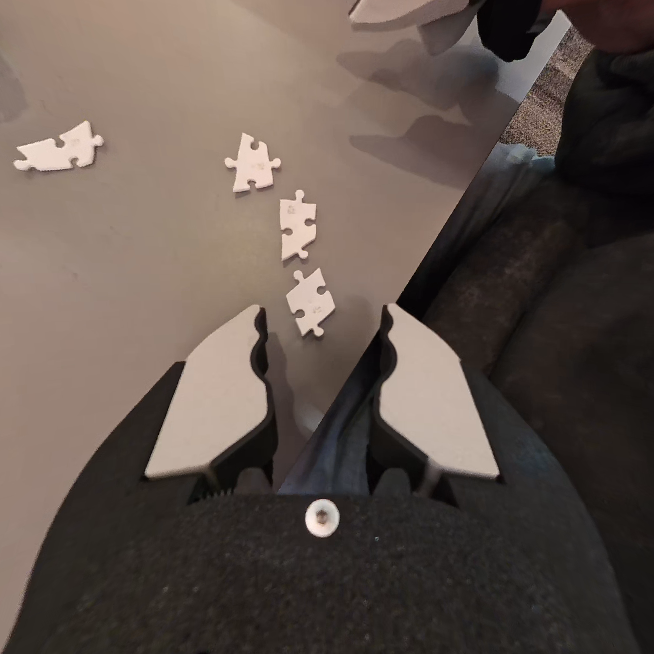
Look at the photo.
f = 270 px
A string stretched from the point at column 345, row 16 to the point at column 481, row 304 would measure 242 millimetres.
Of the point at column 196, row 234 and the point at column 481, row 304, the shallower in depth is the point at column 196, row 234.
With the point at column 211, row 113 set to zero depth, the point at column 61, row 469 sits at -38 millimetres.
